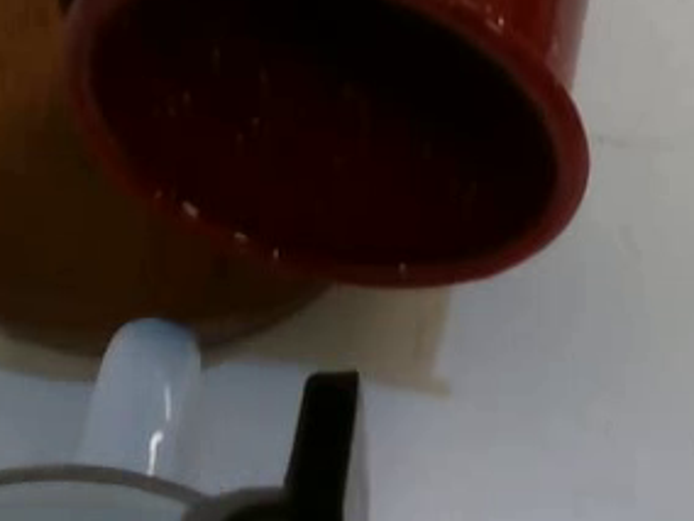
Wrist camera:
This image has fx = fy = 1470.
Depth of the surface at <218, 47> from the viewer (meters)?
0.316

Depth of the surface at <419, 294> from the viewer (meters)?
0.353

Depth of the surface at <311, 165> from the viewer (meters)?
0.314

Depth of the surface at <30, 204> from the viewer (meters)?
0.344

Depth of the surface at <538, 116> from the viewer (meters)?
0.248

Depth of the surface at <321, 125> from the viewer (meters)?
0.318

